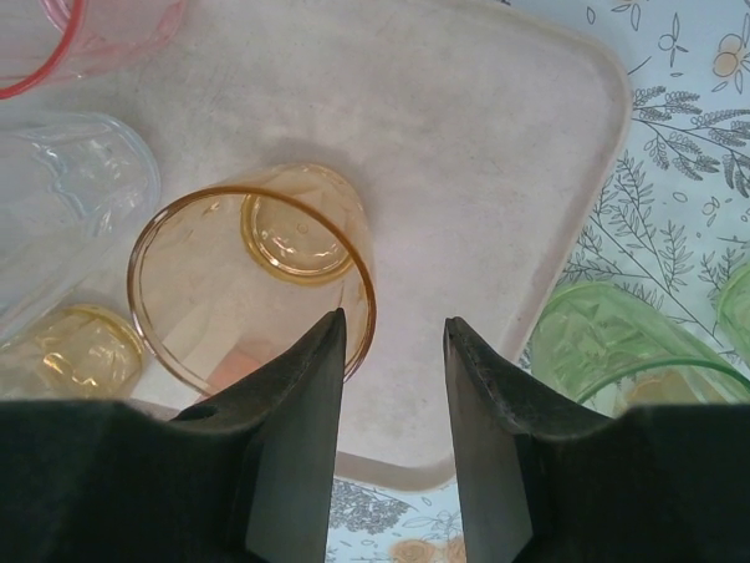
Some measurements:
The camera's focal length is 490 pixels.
[request] Figure out the distance from the fingertips to the tray at pixel 473,152. (in mm) Format: JSON
[reply] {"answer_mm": 114}
